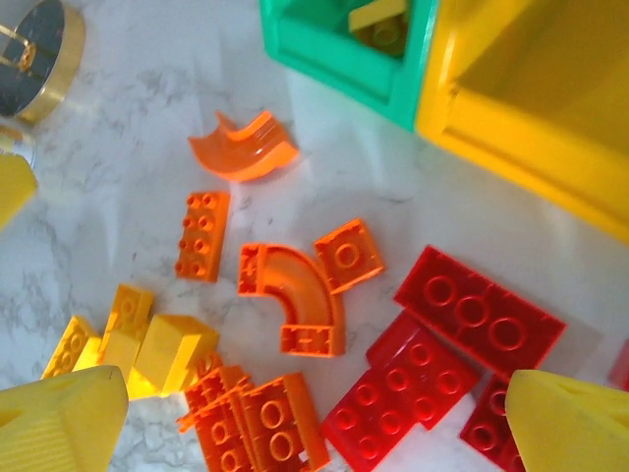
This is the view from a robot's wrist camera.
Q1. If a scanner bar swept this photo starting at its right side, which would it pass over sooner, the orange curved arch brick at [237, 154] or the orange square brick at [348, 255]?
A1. the orange square brick

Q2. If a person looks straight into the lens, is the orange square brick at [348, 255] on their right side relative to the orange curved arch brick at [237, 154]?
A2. no

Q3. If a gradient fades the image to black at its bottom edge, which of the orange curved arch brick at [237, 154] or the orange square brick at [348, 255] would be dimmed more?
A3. the orange square brick

